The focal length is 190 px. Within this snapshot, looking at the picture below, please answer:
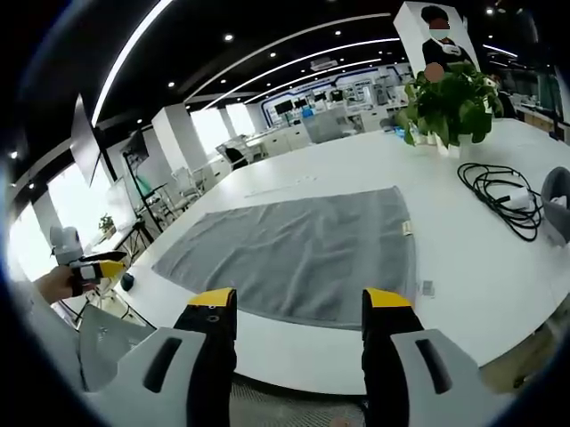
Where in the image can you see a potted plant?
(450, 103)

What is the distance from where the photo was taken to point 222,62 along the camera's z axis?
10.094 feet

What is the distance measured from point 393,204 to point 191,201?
3.359 meters

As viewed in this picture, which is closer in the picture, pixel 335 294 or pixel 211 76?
pixel 335 294

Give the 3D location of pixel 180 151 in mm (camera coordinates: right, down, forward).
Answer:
(-2756, -1378, 3829)

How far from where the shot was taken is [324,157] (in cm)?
85.0

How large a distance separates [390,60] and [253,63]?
15.322ft

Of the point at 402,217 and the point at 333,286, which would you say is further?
the point at 402,217

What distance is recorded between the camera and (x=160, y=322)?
0.270m

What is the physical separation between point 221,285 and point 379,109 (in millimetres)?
2808

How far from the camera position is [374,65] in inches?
187.52

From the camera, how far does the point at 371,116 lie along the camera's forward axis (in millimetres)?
2302

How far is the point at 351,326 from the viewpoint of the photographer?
19.1 centimetres

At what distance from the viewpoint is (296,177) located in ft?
2.379

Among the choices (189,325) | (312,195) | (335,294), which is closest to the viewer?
(189,325)

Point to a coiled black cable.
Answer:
(499, 191)

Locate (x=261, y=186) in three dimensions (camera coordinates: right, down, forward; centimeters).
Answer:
(-13.7, -9.3, 78.3)

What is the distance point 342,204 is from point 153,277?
0.594m

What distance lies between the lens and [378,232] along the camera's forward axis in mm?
314
